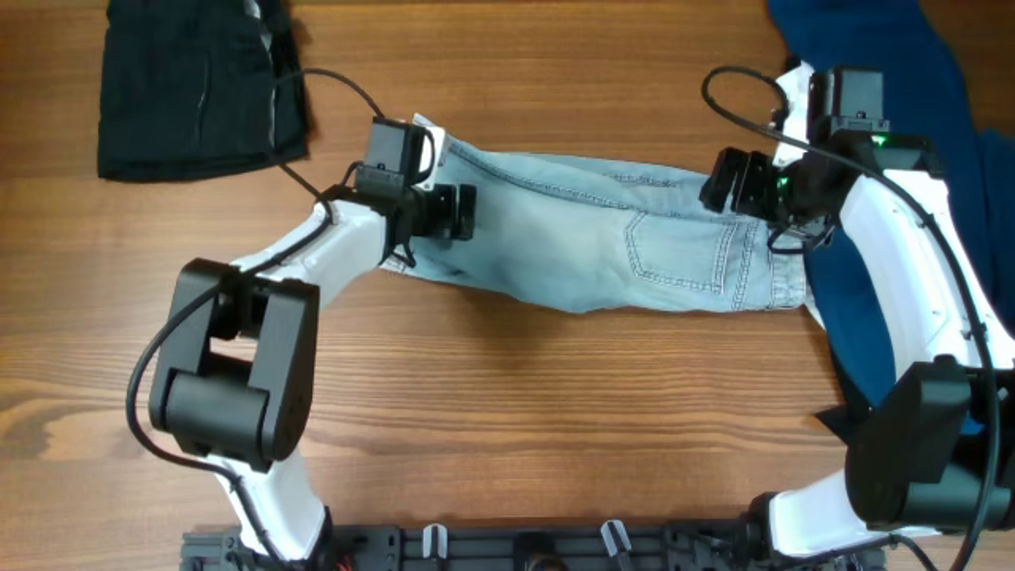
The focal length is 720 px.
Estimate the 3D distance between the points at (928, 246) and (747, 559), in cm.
37.8
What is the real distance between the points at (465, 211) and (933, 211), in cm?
49.7
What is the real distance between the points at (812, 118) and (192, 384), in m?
0.563
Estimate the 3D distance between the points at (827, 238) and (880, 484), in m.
0.376
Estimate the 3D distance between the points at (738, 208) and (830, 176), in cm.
15.9
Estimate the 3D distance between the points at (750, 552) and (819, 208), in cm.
34.1
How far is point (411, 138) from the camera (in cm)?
74.2
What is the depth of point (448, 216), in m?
0.849
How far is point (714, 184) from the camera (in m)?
0.755
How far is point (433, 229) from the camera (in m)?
0.856
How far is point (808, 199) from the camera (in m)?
0.665
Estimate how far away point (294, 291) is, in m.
0.484
